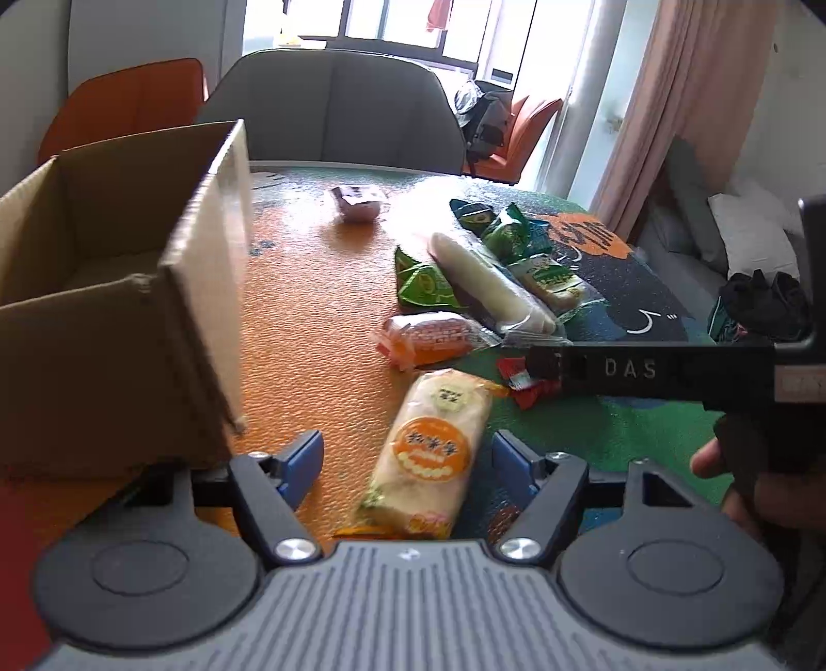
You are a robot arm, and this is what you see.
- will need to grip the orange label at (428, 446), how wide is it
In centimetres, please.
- The physical width of the orange label at (428, 446) comes out to 2.7 cm.
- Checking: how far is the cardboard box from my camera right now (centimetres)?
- The cardboard box appears at a camera distance of 22.0 cm.
